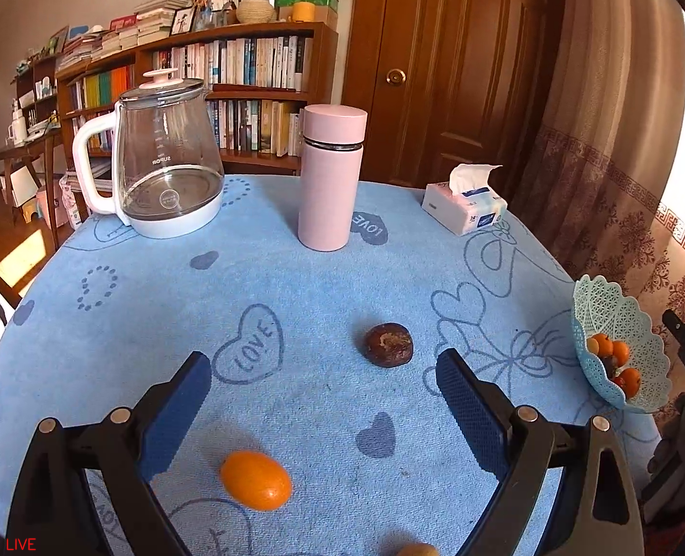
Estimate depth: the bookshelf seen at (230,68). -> 0.852 m
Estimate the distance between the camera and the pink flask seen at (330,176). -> 0.287 m
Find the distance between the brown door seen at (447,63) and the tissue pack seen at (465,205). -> 0.872 m
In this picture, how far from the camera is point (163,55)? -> 0.813 m
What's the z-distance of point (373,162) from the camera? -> 1.173 m
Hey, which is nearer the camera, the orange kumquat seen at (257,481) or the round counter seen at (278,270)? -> the orange kumquat
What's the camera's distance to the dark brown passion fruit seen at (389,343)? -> 0.235 m
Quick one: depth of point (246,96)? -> 0.871 m
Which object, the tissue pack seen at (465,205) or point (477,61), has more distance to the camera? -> point (477,61)
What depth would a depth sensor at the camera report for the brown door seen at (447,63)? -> 0.857 m
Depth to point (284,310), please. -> 0.268 m
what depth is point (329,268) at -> 0.321 m
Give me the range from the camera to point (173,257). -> 0.292 m
